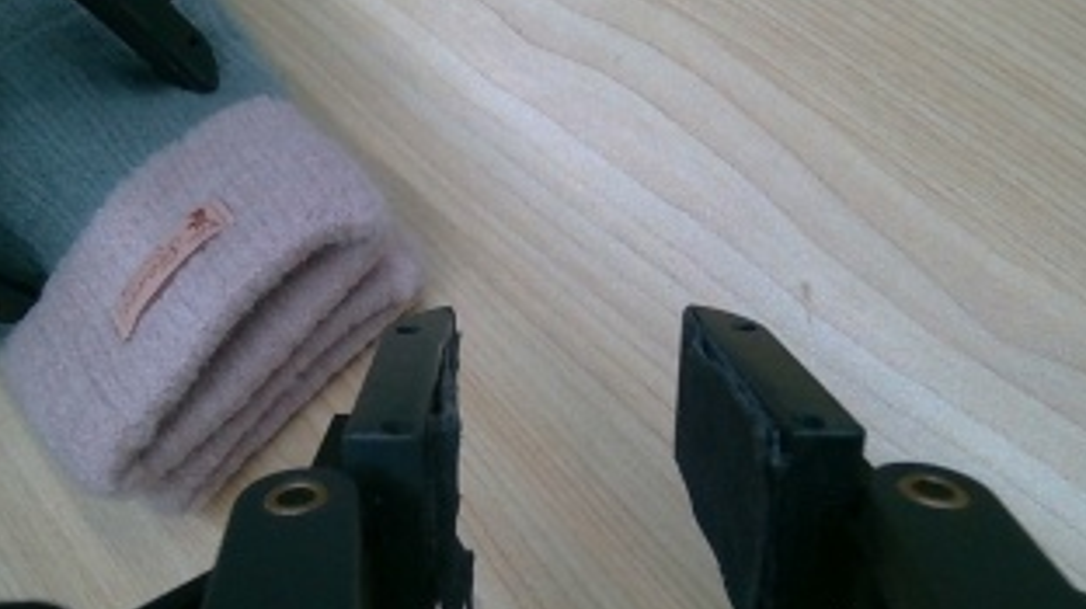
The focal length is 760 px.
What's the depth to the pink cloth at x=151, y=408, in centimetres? roughly 13.9 centimetres
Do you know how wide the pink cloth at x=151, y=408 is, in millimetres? roughly 57 millimetres
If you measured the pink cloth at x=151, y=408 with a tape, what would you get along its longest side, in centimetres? roughly 8.0 centimetres
